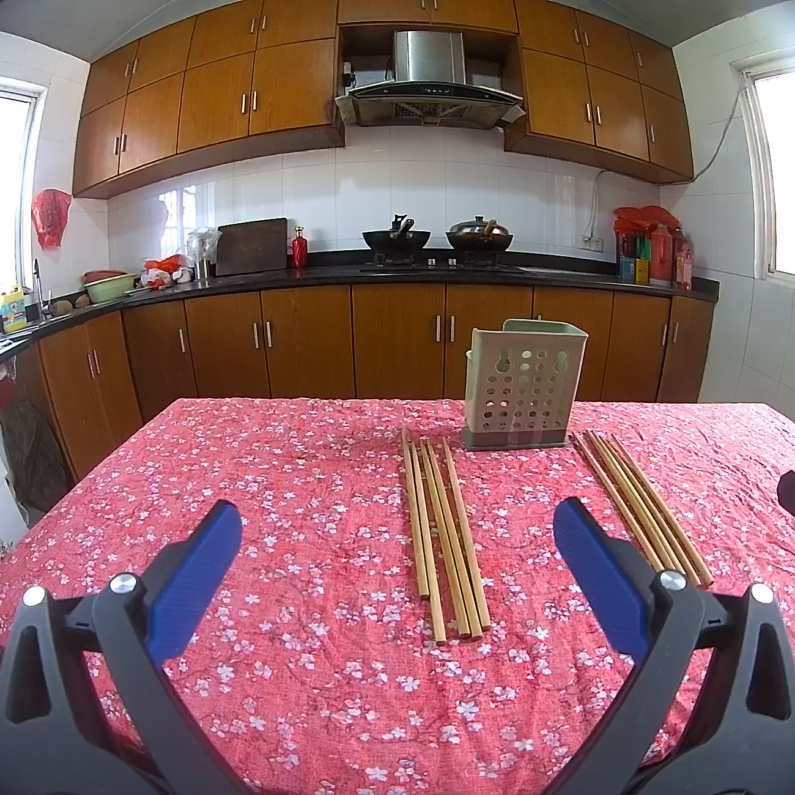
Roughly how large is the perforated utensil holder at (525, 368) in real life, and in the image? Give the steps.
Actual size ~ 16.0 cm
Edge pixels: (521, 448), (528, 319)
Apparent size = sqrt((528 - 521)**2 + (448 - 319)**2) = 129 px
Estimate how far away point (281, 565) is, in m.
0.27
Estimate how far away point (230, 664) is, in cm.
18.0
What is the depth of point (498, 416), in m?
0.43
